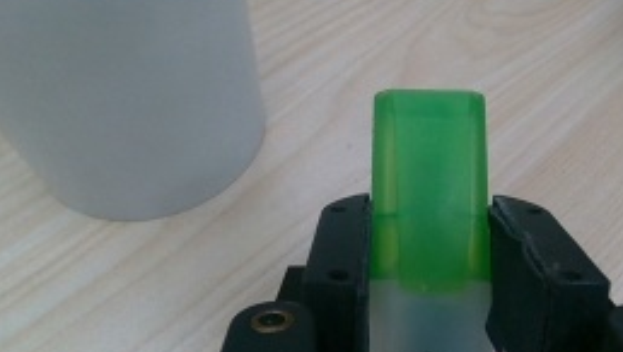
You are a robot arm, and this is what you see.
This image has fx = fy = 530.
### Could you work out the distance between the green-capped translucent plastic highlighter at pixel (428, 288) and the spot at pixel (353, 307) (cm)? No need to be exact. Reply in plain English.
The estimated distance from the spot at pixel (353, 307) to the green-capped translucent plastic highlighter at pixel (428, 288) is 2 centimeters.

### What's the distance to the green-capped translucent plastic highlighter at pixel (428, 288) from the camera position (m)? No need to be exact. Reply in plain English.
The camera sees the green-capped translucent plastic highlighter at pixel (428, 288) at a depth of 0.09 meters.

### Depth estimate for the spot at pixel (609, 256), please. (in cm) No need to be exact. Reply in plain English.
From where the picture was taken, the spot at pixel (609, 256) is about 16 centimeters away.

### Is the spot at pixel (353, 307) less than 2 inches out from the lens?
nope

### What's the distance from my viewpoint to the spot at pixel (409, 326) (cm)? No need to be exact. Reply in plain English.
From where the picture was taken, the spot at pixel (409, 326) is about 9 centimeters away.

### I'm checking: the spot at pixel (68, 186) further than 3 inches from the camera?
yep

